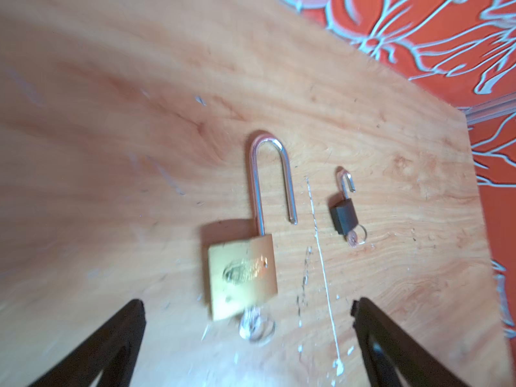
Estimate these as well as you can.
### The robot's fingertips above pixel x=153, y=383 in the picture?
yes

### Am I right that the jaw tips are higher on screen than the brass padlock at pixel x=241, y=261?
no

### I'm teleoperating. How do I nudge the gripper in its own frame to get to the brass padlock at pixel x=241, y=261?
0.3 cm to the left, 3.0 cm down, 5.8 cm forward

